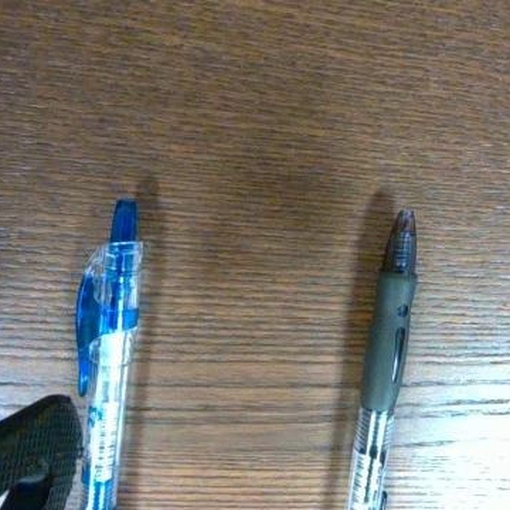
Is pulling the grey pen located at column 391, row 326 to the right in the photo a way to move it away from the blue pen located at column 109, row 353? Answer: yes
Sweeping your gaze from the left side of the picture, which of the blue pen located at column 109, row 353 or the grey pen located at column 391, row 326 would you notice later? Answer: the grey pen
